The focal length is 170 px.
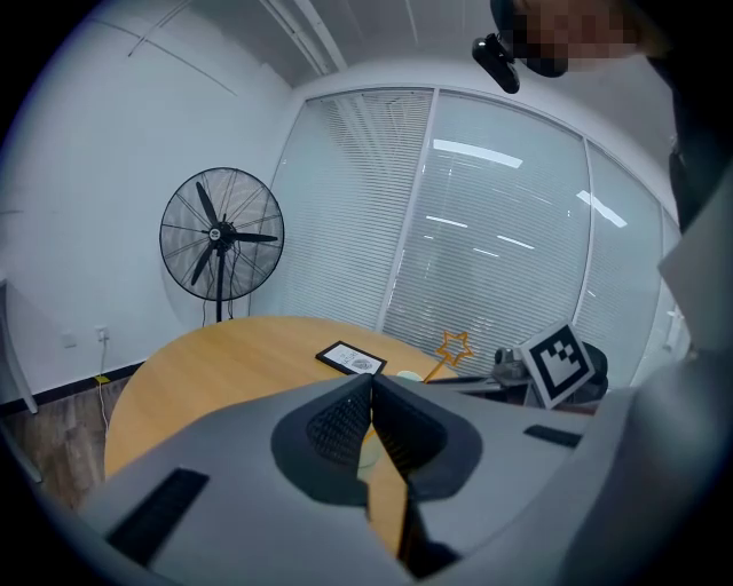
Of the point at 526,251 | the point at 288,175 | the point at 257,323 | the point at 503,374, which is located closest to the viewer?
the point at 503,374

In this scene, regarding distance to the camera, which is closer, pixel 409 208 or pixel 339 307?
pixel 409 208

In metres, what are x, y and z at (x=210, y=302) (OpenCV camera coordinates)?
(-1.118, 0.078, 0.966)

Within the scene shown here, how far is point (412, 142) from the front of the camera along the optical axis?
0.811 metres

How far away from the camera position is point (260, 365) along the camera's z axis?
0.400 m

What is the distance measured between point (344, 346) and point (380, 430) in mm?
561

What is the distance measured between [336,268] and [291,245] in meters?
0.385

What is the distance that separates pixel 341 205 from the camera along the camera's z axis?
0.968m

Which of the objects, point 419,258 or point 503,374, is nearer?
point 503,374

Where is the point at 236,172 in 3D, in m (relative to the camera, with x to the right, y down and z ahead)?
(-0.733, -0.665, 0.704)

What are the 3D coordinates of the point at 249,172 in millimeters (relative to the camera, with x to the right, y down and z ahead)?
(-888, -889, 979)

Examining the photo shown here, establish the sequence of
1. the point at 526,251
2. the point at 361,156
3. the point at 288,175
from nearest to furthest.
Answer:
the point at 526,251 < the point at 361,156 < the point at 288,175

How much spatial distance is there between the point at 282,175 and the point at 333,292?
100.0 cm

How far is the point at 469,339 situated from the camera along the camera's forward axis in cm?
81.8

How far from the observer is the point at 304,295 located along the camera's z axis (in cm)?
109.3

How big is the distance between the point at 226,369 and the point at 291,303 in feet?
2.698

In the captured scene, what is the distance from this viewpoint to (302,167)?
3.391ft

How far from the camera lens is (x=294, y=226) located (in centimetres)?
107.9

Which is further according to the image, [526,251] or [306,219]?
[306,219]

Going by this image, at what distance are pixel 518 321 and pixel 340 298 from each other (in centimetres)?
99.3

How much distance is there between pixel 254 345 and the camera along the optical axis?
0.476 meters

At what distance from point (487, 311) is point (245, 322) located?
110.6 cm

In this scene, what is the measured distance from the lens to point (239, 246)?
930 mm
